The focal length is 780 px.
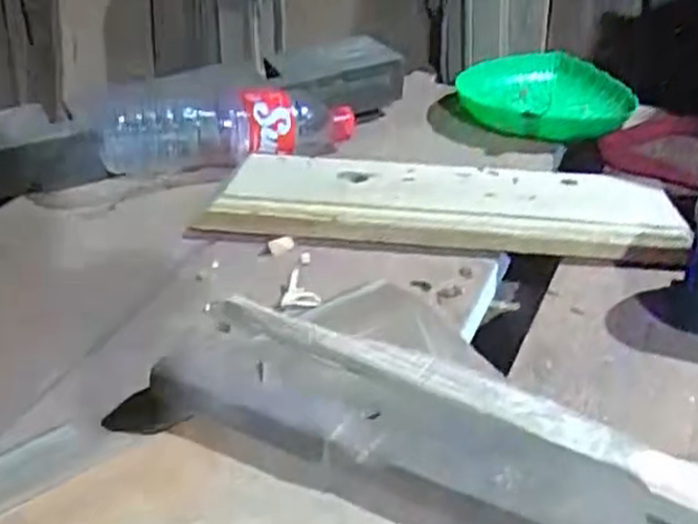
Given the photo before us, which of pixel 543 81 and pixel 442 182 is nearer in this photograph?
pixel 442 182

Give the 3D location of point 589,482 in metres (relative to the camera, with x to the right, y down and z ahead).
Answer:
(0.108, 0.098, 0.345)

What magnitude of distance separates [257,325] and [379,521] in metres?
0.129

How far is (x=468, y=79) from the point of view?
0.839 meters

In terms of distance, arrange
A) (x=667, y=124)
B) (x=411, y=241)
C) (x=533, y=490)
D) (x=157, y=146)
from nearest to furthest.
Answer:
(x=533, y=490), (x=411, y=241), (x=157, y=146), (x=667, y=124)

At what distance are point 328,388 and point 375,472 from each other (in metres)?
0.053

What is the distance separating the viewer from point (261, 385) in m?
0.395

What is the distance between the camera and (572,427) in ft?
1.281

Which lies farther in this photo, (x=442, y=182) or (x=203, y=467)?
(x=442, y=182)

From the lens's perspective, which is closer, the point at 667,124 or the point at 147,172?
the point at 147,172

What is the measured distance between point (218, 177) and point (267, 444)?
35.6cm

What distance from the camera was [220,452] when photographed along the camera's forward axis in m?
0.397

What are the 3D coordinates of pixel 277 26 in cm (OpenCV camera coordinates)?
(-8.6, -28.3, 94.4)

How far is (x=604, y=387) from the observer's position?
464 mm

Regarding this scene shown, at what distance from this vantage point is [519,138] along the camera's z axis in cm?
75.8

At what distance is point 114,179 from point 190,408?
0.350 meters

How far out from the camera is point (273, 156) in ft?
2.191

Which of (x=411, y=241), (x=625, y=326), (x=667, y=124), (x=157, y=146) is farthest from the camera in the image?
(x=667, y=124)

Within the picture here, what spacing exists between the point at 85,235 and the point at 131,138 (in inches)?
3.70

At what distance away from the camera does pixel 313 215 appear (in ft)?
1.977

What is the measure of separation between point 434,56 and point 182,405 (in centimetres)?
62.2

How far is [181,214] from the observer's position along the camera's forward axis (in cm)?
64.9

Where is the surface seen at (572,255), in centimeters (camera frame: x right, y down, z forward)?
(16.8, -0.5, 57.9)
